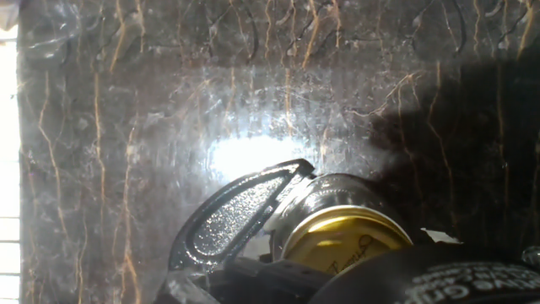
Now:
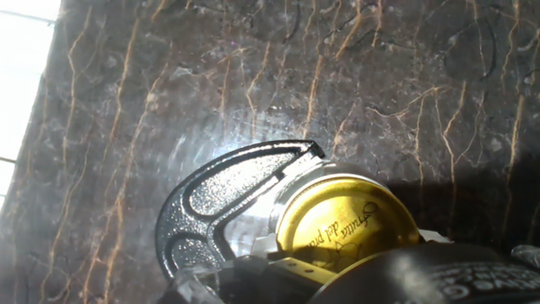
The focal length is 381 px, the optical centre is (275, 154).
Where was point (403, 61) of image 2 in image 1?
[371, 55]
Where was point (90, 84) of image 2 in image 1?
[68, 150]
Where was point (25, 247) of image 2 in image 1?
out of view
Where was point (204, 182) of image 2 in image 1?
[203, 224]
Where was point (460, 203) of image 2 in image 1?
[457, 185]
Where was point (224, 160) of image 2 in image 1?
[216, 198]
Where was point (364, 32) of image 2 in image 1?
[326, 34]
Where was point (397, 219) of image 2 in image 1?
[393, 245]
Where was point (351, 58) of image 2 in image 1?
[318, 65]
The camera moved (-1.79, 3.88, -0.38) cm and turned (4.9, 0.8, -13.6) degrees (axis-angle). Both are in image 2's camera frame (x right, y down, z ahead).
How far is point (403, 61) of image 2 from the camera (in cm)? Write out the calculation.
Same point in image 1: (371, 55)
Lens distortion: small
Corrected for the turn = (371, 55) rotated by (-4.9, -0.8, 13.6) degrees = (380, 113)
Shift in y = 113 - 61 = 52 px
Pixels from centre = 113 - 154 = -41 px
Depth = (focal length × move down - pixels from centre × move ahead) / shift = (381 × 3.88 - (-41) × (-0.38)) / 52 = (1478.28 - 15.58) / 52 = 1462.7 / 52 = 28.1 cm
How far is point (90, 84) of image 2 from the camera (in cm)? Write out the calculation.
Same point in image 1: (68, 150)
Lens distortion: small
Corrected for the turn = (68, 150) rotated by (-4.9, -0.8, 13.6) degrees = (65, 133)
Shift in y = 133 - 84 = 49 px
Pixels from centre = 133 - 154 = -21 px
Depth = (focal length × move down - pixels from centre × move ahead) / shift = (381 × 3.88 - (-21) × (-0.38)) / 49 = (1478.28 - 7.98) / 49 = 1470.3 / 49 = 30.0 cm
